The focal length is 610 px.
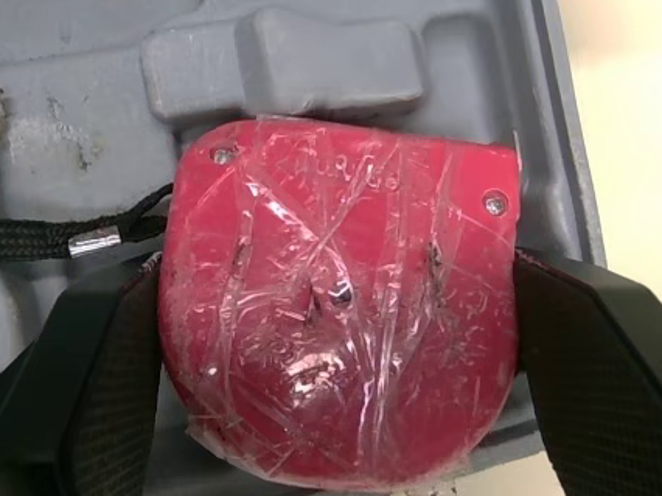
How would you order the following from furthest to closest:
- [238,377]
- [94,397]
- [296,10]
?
[296,10] → [238,377] → [94,397]

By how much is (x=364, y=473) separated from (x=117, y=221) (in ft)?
0.188

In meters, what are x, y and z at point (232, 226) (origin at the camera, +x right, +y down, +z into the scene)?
(-0.015, -0.003, 0.093)

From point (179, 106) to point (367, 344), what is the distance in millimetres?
50

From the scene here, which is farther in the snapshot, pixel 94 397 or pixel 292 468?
pixel 292 468

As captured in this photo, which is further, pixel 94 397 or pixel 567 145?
pixel 567 145

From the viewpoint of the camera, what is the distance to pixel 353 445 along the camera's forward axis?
8.9cm

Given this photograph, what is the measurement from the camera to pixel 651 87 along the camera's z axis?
137mm

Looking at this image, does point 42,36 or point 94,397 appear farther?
point 42,36

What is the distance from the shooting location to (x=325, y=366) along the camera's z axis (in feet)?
0.293

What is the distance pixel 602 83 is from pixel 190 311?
0.103 metres

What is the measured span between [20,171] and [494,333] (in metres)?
0.083

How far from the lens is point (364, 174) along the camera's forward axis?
98 millimetres

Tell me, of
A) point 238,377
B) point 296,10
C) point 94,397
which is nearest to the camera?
point 94,397

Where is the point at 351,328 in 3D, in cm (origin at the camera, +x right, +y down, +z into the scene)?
(0.3, 1.2, 9.1)

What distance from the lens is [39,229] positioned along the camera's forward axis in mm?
97

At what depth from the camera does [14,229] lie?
0.310 feet

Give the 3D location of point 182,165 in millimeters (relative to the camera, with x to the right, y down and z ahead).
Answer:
(-24, -14, 98)

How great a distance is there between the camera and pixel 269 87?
0.327 feet

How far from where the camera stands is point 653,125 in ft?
0.452

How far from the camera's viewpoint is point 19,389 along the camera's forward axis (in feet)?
0.213
